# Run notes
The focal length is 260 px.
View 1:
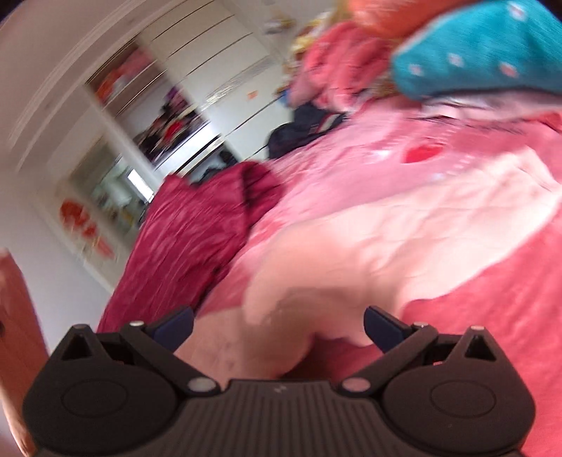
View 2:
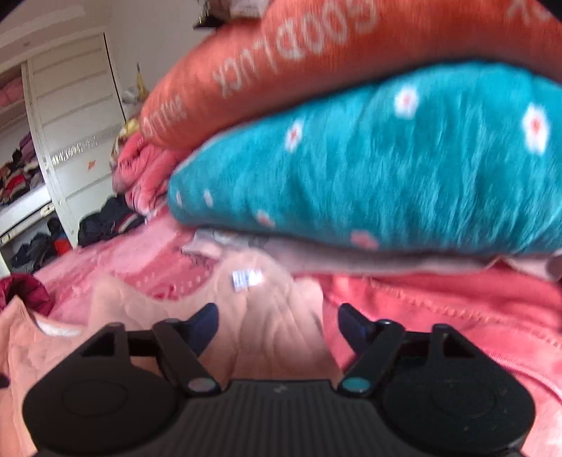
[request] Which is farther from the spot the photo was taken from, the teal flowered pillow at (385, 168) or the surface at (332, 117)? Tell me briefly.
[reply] Farther: the surface at (332, 117)
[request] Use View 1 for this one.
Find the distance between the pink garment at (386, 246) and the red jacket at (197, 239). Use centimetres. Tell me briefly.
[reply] Best guess: 40.2 centimeters.
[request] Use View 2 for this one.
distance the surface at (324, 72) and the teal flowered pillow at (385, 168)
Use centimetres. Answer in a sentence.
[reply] I get 9.4 centimeters.
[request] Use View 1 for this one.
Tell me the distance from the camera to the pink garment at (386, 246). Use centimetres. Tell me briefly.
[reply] About 20.5 centimeters from the camera.
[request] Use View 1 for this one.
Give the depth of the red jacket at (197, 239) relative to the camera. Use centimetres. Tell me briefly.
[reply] 51.3 centimeters.
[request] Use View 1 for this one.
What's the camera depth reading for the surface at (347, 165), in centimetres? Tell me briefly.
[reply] Roughly 48.8 centimeters from the viewpoint.
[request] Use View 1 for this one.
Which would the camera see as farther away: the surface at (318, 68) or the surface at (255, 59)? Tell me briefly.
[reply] Looks like the surface at (255, 59).
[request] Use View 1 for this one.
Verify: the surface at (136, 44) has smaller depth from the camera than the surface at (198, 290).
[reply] no
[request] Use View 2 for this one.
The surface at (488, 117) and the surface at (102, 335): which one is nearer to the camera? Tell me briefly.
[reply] The surface at (102, 335), by the look of it.
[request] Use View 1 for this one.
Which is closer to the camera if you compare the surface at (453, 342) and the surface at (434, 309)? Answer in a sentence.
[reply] That would be the surface at (453, 342).
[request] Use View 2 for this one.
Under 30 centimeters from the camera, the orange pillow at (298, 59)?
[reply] yes
